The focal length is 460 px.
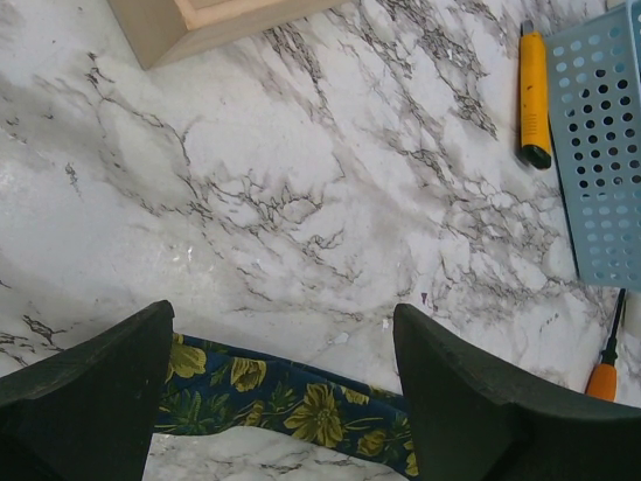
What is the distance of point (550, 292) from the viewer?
0.484 metres

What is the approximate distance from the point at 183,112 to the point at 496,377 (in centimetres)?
20.0

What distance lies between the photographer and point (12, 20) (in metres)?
0.185

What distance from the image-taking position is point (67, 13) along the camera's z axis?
7.80 inches

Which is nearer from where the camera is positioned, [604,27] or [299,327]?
[299,327]

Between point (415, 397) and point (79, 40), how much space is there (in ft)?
0.665

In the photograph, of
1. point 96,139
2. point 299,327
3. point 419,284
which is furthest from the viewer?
point 419,284

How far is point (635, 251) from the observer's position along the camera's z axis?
46.4 cm

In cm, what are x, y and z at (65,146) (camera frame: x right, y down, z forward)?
(-11.2, -4.1, 19.7)

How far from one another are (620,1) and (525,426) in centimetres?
69.0

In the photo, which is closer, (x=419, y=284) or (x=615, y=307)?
(x=419, y=284)

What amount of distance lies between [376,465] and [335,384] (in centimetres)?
8.8

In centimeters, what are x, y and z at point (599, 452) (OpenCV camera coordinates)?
(3.0, 2.3, 4.9)

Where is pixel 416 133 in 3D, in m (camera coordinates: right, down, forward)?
(0.071, -0.080, 0.348)

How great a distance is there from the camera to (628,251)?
0.472m

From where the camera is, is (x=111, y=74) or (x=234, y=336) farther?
(x=234, y=336)

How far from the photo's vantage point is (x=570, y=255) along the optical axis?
0.514m

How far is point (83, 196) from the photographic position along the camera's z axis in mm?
201

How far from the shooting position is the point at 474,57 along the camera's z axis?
399 mm

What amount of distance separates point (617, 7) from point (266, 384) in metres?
0.423

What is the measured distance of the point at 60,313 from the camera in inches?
7.62

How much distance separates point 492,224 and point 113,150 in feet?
1.061

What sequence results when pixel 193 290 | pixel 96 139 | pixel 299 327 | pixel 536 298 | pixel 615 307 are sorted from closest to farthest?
pixel 96 139
pixel 193 290
pixel 299 327
pixel 536 298
pixel 615 307
